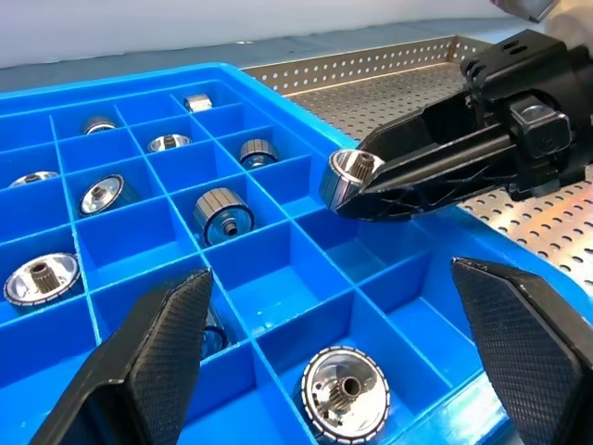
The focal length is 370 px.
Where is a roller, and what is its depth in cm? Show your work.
Position in the image: (345, 400)
Opposite edges: (307, 365), (383, 424)
Size in the image = √((383 − 307)² + (424 − 365)²) = 96 px
Actual size ≈ 3.5 cm
Distance from the camera = focal length × actual size / size in the image = 370 × 3.5 / 96 = 13.5 cm
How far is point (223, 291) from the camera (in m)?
0.159
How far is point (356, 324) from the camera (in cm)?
17.1
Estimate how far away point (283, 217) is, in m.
0.202
